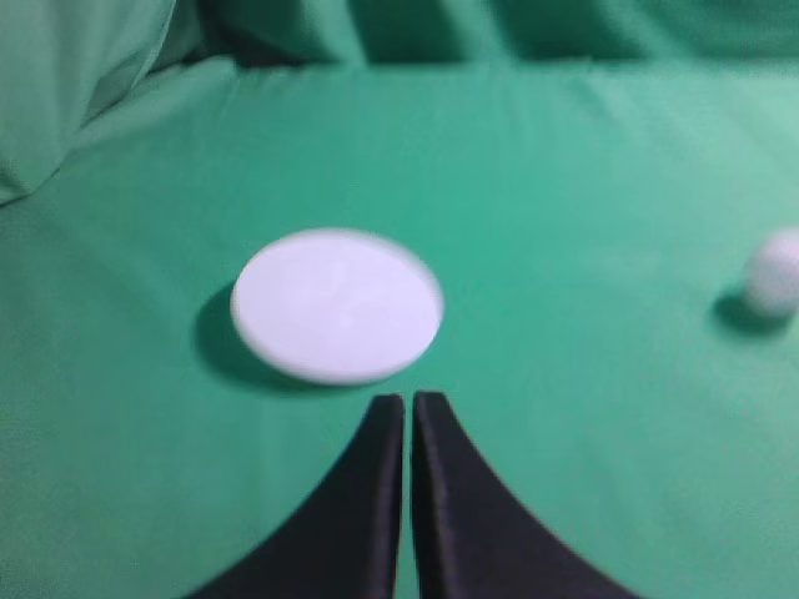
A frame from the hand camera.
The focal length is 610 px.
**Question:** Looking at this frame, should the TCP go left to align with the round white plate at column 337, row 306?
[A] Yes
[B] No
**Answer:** A

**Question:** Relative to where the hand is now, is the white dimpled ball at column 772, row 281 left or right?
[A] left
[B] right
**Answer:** B

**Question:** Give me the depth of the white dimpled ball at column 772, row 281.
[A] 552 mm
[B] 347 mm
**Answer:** B

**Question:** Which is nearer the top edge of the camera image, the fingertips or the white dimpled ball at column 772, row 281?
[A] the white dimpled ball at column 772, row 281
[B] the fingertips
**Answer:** A

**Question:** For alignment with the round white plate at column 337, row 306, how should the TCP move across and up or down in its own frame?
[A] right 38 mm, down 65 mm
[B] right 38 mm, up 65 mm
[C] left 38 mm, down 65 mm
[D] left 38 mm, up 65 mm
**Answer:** C

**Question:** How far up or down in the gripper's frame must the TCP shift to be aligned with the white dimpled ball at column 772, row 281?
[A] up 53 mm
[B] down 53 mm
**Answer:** B

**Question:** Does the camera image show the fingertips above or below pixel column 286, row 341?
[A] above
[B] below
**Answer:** B

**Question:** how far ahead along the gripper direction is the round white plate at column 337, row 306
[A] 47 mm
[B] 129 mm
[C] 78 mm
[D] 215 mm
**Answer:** D

